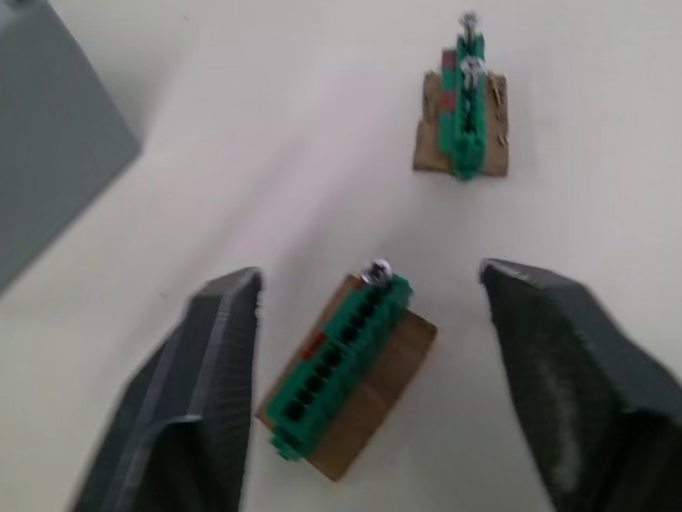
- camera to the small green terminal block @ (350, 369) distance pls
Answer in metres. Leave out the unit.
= 0.107
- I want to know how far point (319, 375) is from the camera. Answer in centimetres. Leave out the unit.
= 10.8
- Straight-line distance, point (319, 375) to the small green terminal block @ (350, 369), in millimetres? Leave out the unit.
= 7
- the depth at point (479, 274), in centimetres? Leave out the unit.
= 12.3
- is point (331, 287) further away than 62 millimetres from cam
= Yes.
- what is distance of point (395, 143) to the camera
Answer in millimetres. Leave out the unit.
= 155
